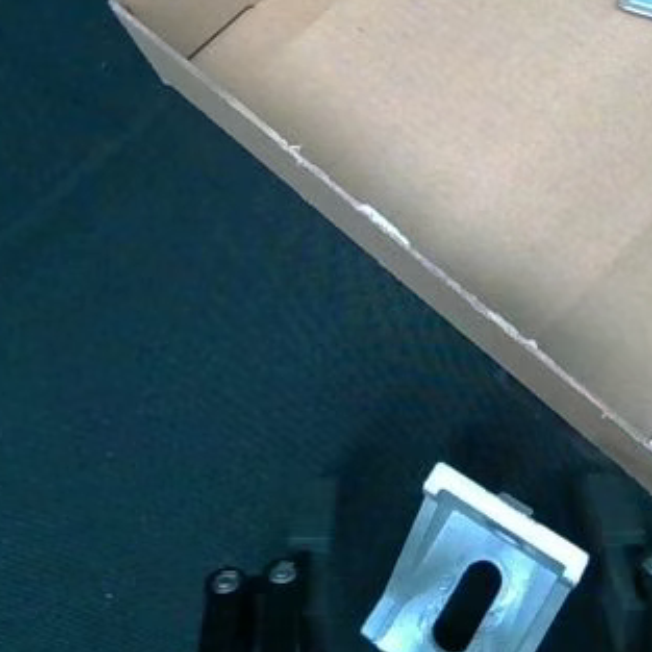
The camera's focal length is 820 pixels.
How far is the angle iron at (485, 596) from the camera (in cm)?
17.5
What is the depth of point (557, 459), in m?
0.204
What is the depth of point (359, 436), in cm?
21.1
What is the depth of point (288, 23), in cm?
26.7
